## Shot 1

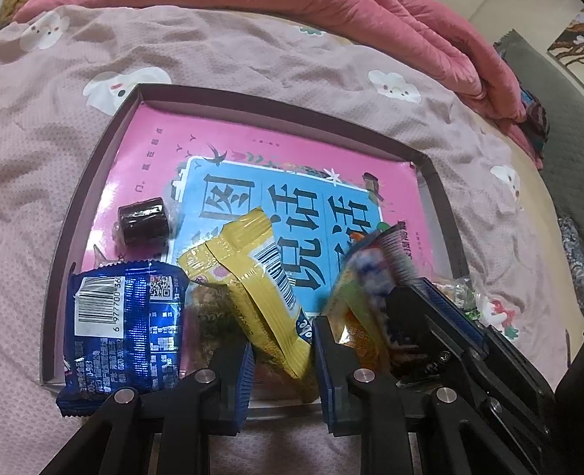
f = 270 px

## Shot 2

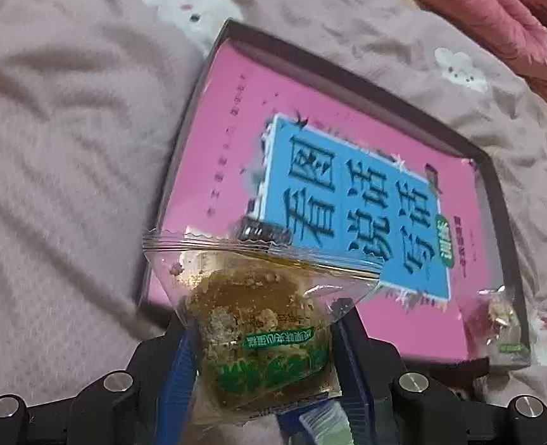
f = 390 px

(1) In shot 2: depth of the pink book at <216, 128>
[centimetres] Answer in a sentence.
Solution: It's roughly 26 centimetres from the lens.
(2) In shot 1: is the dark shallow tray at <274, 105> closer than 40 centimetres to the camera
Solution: yes
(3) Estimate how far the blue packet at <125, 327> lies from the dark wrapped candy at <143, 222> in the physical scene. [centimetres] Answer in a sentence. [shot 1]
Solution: They're about 7 centimetres apart.
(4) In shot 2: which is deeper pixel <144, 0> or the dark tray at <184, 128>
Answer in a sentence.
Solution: Pixel <144, 0> is further.
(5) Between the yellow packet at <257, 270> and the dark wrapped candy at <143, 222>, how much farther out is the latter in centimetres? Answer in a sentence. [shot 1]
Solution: The dark wrapped candy at <143, 222> is 4 centimetres farther back.
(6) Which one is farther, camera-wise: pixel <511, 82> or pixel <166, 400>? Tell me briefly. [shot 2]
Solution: Pixel <511, 82>, I'd say.
